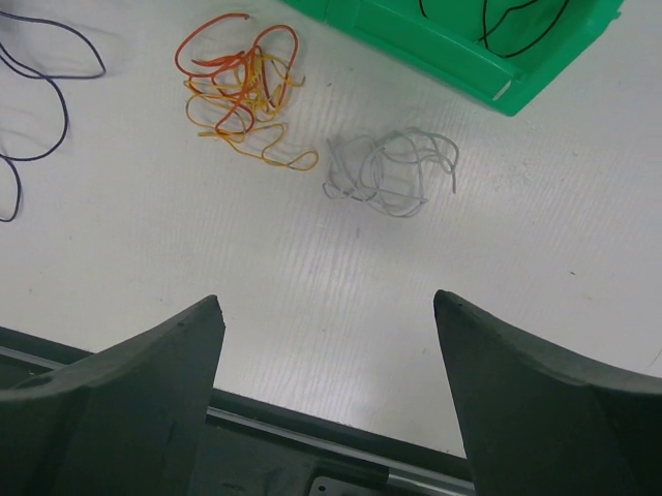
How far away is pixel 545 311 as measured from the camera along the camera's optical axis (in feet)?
0.970

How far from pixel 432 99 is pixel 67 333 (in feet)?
1.139

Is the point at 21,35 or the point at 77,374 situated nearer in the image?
the point at 77,374

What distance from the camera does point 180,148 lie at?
284 mm

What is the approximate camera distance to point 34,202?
30.8 cm

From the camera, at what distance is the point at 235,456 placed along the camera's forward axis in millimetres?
363

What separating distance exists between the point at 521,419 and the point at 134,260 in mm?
304

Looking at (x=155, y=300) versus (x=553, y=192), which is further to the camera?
(x=155, y=300)

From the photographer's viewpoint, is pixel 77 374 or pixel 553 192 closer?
pixel 77 374

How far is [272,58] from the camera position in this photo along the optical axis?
0.842 feet

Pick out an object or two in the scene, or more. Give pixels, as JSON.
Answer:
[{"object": "pale grey wires", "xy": [391, 176]}]

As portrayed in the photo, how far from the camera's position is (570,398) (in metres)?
0.066

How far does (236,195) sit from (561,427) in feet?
0.845

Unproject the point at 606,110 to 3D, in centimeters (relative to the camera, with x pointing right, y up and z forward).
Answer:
(17.2, 9.0, 25.1)

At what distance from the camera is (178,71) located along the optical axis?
0.879 feet

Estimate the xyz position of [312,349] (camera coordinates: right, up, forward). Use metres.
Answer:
(-0.016, -0.077, 0.325)

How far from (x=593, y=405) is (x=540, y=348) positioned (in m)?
0.031

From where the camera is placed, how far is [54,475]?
0.062 meters
